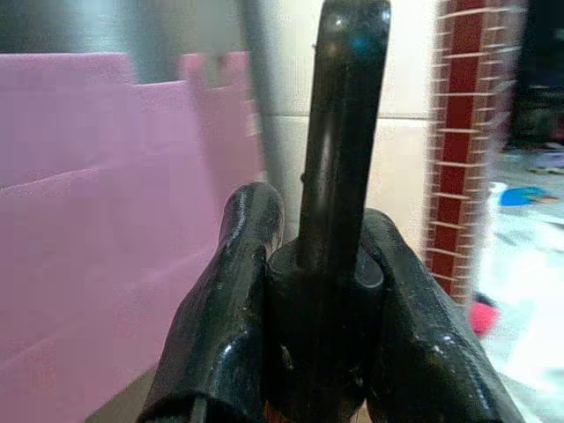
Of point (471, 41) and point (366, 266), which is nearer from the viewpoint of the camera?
point (366, 266)

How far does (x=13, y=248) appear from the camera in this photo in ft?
1.205

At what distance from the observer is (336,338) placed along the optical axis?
62 millimetres

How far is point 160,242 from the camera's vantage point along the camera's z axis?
19.85 inches

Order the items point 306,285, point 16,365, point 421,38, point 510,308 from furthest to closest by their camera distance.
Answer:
point 510,308, point 421,38, point 16,365, point 306,285

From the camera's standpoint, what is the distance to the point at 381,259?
2.73 inches

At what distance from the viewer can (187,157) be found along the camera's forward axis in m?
0.523

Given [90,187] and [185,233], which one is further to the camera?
[185,233]

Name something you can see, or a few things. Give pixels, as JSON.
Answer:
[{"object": "black handle", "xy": [339, 177]}]

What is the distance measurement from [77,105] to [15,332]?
9.96 inches

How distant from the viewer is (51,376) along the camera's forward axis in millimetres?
412

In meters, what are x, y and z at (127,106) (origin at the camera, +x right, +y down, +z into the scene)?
(-0.194, -0.128, 0.442)

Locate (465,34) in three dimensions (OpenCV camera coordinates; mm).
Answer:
(231, -223, 456)

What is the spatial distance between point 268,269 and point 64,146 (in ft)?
1.349

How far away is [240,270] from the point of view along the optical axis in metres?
0.066

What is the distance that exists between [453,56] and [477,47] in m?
0.029

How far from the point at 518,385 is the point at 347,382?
1.051 metres

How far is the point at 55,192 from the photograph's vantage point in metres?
0.391
